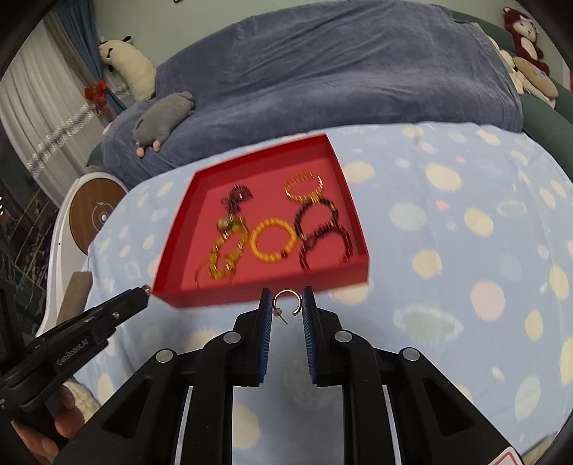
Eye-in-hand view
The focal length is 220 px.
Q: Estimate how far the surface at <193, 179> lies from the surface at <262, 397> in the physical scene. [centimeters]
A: 35.0 cm
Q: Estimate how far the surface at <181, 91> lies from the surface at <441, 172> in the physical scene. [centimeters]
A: 157.2 cm
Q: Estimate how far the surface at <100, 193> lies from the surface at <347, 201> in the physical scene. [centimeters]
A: 124.9 cm
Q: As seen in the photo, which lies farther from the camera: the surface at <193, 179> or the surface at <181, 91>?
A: The surface at <181, 91>
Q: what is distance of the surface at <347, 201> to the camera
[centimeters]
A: 25.0 cm
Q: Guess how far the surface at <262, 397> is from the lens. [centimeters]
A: 17.0 cm
